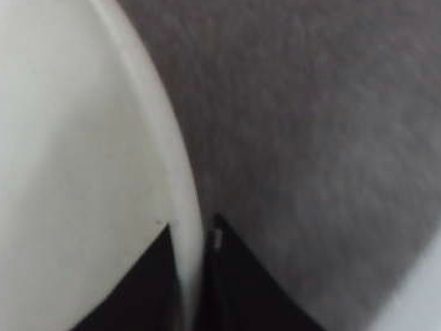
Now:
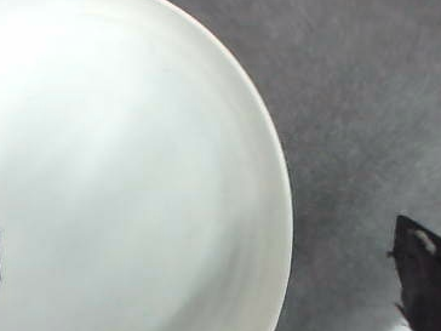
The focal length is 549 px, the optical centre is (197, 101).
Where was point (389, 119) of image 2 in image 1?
[362, 7]
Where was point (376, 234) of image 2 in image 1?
[366, 158]
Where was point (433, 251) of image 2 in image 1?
on the gripper
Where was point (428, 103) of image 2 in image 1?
out of view
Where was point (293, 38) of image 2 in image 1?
out of view
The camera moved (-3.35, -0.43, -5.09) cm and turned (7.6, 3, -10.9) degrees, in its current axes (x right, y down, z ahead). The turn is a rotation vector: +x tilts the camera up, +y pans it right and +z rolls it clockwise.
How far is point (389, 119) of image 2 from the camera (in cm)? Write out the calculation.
Match in image 1: (362, 7)
Lens distortion: small
Corrected for the turn = (362, 7) rotated by (-7.6, -3, 10.9) degrees = (337, 110)
Shift in x = 337 − 389 = -52 px
Pixels from centre = 337 − 197 = 140 px
Depth = (focal length × move right − pixels from centre × move ahead) ÷ shift = (549 × (-3.35) − 140 × (-5.09)) ÷ (-52) = (-1839.15 − (-712.6)) ÷ (-52) = -1126.55 ÷ (-52) = 21.7 cm
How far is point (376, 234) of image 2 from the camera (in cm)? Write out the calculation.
Match in image 1: (366, 158)
Lens distortion: small
Corrected for the turn = (366, 158) rotated by (-7.6, -3, 10.9) degrees = (318, 260)
Shift in x = 318 − 376 = -58 px
Pixels from centre = 318 − 197 = 121 px
Depth = (focal length × move right − pixels from centre × move ahead) ÷ shift = (549 × (-3.35) − 121 × (-5.09)) ÷ (-58) = (-1839.15 − (-615.89)) ÷ (-58) = -1223.26 ÷ (-58) = 21.1 cm
